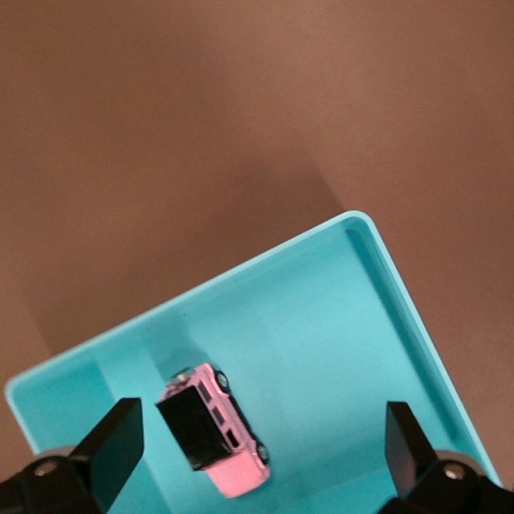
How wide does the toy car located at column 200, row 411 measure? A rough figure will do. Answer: roughly 6 centimeters
